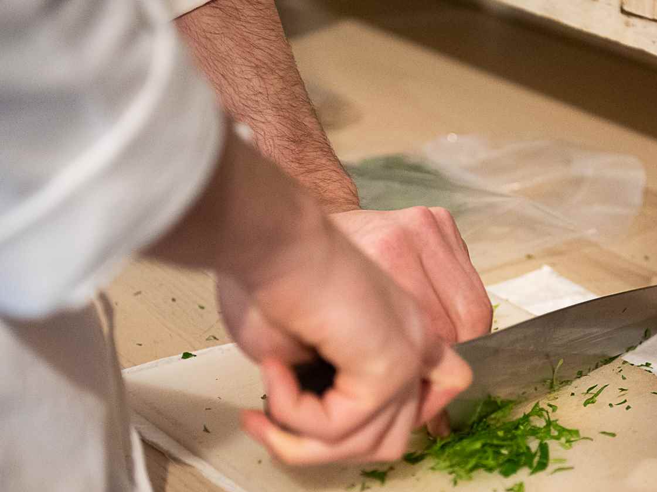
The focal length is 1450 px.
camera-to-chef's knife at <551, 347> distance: 0.831 metres.
